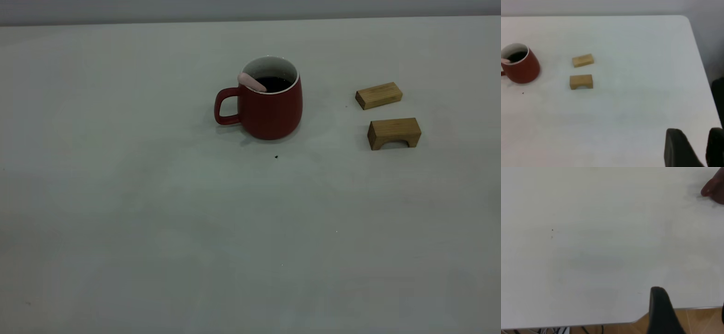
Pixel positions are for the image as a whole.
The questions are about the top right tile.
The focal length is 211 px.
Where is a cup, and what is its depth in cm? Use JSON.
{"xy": [522, 67], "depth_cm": 54.9}
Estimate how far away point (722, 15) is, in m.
0.78
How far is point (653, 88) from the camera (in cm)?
59.1
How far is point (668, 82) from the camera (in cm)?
60.3
